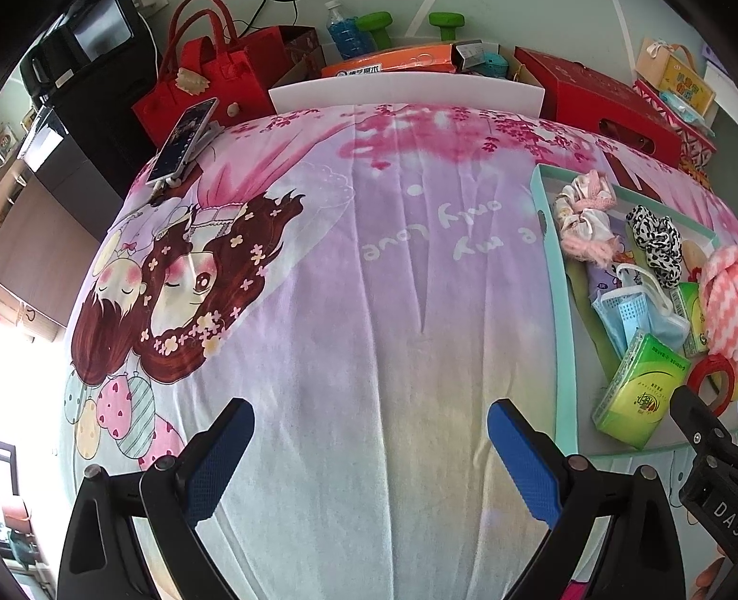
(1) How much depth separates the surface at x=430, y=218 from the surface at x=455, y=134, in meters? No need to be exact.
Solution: Subtracting the depth of the surface at x=430, y=218 from that of the surface at x=455, y=134 gives 0.05 m.
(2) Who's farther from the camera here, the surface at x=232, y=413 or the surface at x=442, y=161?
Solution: Of the surface at x=232, y=413 and the surface at x=442, y=161, the more remote from the camera is the surface at x=442, y=161.
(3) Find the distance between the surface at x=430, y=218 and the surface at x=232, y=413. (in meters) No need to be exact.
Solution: The distance separating the surface at x=430, y=218 and the surface at x=232, y=413 is roughly 0.20 m.
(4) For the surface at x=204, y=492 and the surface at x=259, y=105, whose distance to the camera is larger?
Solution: Comparing the surface at x=204, y=492 with the surface at x=259, y=105, the object at greater depth is the surface at x=259, y=105.
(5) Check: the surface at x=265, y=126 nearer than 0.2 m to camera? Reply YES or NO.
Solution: NO
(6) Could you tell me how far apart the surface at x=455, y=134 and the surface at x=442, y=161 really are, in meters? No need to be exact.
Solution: Measured point to point, the surface at x=455, y=134 and the surface at x=442, y=161 are 0.06 m apart.
